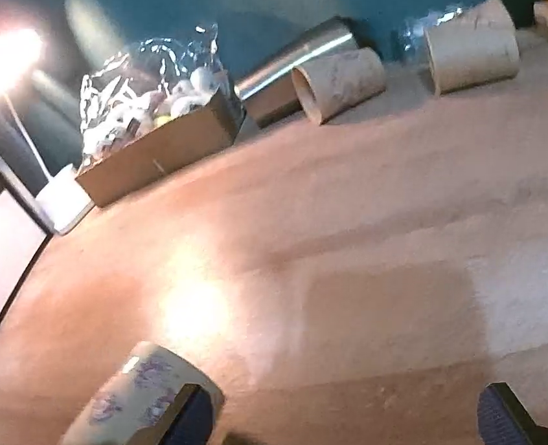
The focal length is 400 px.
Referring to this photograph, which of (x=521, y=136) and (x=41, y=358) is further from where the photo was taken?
(x=41, y=358)

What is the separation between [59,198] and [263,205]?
0.446 metres

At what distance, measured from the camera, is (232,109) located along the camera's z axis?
0.526 metres

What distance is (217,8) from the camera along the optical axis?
49.8 centimetres

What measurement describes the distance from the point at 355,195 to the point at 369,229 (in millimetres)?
43

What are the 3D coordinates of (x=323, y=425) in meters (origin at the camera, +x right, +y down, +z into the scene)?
(0.021, 0.095, 0.169)

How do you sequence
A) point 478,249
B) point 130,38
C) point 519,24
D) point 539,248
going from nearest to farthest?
point 539,248 → point 478,249 → point 519,24 → point 130,38

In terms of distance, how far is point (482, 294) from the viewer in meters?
0.178

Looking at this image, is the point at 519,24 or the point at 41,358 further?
the point at 519,24

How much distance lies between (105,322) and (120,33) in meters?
0.417

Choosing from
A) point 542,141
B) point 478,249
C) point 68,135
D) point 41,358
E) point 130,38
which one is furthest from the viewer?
point 68,135

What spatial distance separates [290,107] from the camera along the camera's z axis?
0.471 meters

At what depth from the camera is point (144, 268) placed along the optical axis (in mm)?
371

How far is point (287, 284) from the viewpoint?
25.6 cm

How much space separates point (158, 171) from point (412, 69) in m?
0.351

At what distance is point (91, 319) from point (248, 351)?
0.691ft

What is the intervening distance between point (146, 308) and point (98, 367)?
0.066 meters

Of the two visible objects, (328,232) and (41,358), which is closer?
(328,232)

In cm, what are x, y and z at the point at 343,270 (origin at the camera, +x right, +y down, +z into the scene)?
(4.2, 2.9, 23.9)

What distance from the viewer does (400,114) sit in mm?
358

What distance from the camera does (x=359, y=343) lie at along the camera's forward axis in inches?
7.65

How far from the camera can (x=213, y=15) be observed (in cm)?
50.8

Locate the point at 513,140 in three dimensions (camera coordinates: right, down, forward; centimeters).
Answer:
(17.3, -6.7, 25.3)
